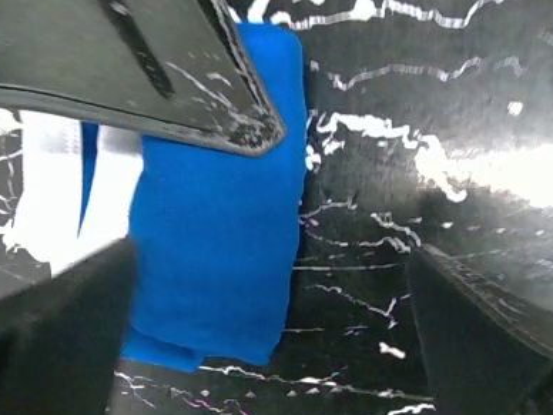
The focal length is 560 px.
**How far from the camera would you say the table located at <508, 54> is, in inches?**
6.8 in

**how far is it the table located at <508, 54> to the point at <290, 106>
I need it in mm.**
71 mm

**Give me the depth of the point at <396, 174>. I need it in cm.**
18.2 cm

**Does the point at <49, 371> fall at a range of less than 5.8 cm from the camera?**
no

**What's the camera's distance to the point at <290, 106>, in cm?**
16.9 cm

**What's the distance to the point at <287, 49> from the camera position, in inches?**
6.7 in

